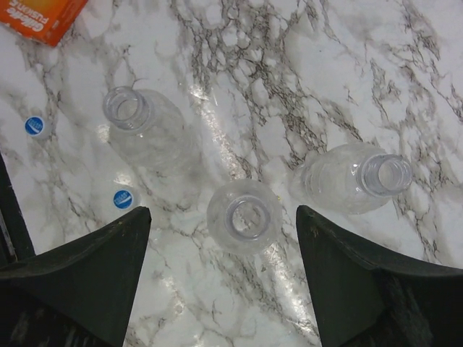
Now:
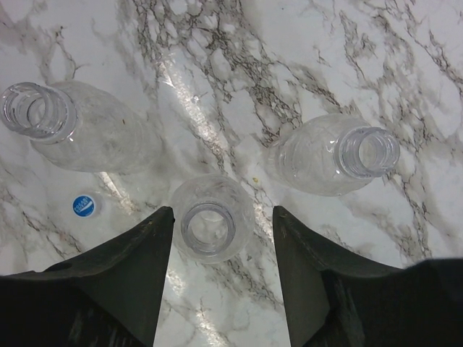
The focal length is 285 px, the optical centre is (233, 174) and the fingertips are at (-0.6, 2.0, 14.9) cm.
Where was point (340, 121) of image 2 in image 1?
[364, 149]
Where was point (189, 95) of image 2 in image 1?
[229, 115]
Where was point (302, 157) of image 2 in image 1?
[328, 175]
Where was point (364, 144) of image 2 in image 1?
[383, 168]
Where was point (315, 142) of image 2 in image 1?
[341, 164]
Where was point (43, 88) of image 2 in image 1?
[134, 91]
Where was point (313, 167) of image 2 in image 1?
[337, 184]
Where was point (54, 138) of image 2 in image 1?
[135, 131]
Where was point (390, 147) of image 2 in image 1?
[405, 172]
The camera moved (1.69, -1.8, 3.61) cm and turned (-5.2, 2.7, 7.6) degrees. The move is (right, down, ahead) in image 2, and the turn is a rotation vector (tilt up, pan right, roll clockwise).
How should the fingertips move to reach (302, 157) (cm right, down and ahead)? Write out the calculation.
In image 1: (328, 175)
Lens distortion: small
Corrected for the turn = (328, 175) rotated by (5.2, -2.7, -7.6) degrees = (311, 138)
Shift in y = 138 - 157 = -19 px
Pixels from centre = 138 - 174 = -36 px
Depth = (focal length · move down - pixels from centre · move ahead) / shift = (285 · (-1.8) - (-36) · 3.61) / (-19) = (-513 - (-129.96)) / (-19) = -383.04 / (-19) = 20.2 cm
Right of the camera = (x - centre x) · depth / focal length = (302 - 233) · 20.2 / 285 = 4.9 cm
Down from the camera = (y - centre y) · depth / focal length = (157 - 174) · 20.2 / 285 = -1.2 cm
From the fingertips = (right, down, depth) - fingertips = (4.9, -1.2, 20.2) - (-0.6, 2.0, 14.9) = (5.5, -3.2, 5.3) cm
Would closing now pinch that exact spot? no
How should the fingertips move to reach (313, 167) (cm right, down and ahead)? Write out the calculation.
In image 1: (337, 184)
Lens distortion: small
Corrected for the turn = (337, 184) rotated by (5.2, -2.7, -7.6) degrees = (321, 145)
Shift in y = 145 - 167 = -22 px
Pixels from centre = 145 - 174 = -29 px
Depth = (focal length · move down - pixels from centre · move ahead) / shift = (285 · (-1.8) - (-29) · 3.61) / (-22) = (-513 - (-104.69)) / (-22) = -408.31 / (-22) = 18.6 cm
Right of the camera = (x - centre x) · depth / focal length = (313 - 233) · 18.6 / 285 = 5.2 cm
Down from the camera = (y - centre y) · depth / focal length = (167 - 174) · 18.6 / 285 = -0.5 cm
From the fingertips = (right, down, depth) - fingertips = (5.2, -0.5, 18.6) - (-0.6, 2.0, 14.9) = (5.8, -2.5, 3.7) cm
Would closing now pinch that exact spot? no
